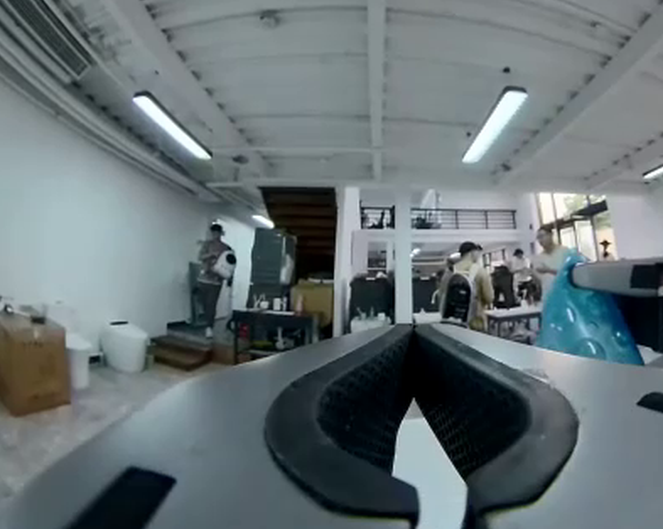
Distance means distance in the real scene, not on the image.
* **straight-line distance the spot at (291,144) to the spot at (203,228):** 279.7 cm
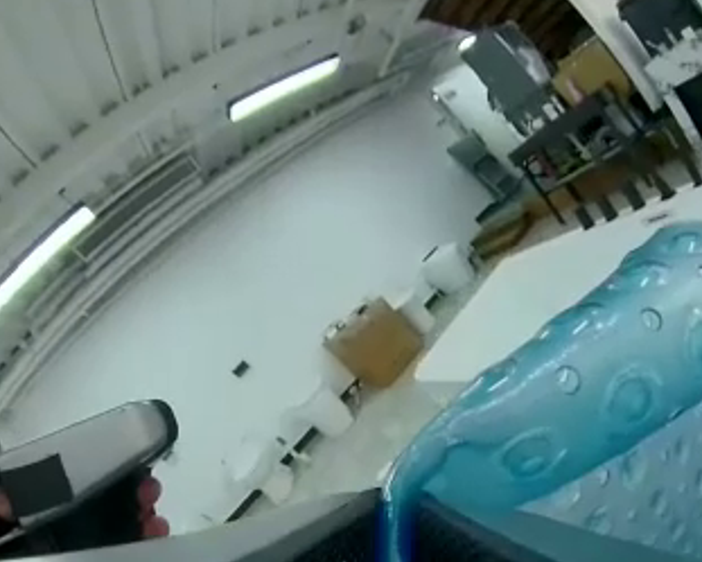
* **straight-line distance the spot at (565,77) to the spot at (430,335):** 278.5 cm
